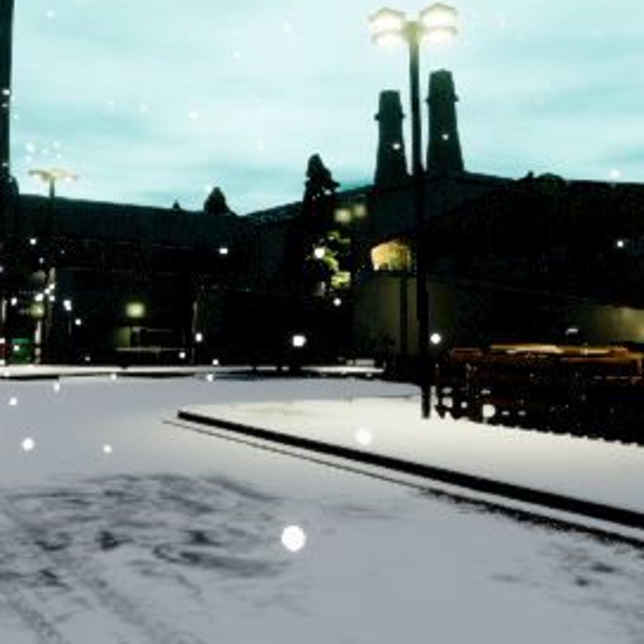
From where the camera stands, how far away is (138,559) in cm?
785

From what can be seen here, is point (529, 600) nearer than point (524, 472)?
Yes

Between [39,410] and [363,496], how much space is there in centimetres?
1255

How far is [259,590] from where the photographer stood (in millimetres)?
7150

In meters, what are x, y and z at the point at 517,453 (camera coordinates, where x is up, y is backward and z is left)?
(-2.06, -13.95, -3.17)

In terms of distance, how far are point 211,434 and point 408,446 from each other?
4.70 meters

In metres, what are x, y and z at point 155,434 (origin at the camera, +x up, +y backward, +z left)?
(-2.33, -16.83, 3.70)

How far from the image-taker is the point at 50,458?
13.4 meters

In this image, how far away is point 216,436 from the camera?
661 inches

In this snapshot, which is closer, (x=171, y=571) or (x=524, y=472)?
(x=171, y=571)

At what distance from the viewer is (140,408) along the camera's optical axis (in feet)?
72.6

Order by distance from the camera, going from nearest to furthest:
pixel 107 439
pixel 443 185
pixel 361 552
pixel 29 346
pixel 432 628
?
pixel 432 628 → pixel 361 552 → pixel 107 439 → pixel 29 346 → pixel 443 185

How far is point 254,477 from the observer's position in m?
12.4

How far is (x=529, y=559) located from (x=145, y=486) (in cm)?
540

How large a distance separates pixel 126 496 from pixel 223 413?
8296 millimetres

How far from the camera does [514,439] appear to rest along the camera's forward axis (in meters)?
15.8

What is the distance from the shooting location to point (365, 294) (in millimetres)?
26726

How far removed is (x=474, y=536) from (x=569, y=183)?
3189 centimetres

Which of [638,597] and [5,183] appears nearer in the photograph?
[638,597]

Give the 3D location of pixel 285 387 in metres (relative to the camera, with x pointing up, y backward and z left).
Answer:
(-2.44, -32.05, 1.68)

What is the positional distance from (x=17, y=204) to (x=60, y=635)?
4256cm

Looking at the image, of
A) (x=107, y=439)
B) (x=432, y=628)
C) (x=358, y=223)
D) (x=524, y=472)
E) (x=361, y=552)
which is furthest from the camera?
(x=358, y=223)

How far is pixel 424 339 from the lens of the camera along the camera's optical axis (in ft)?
62.0
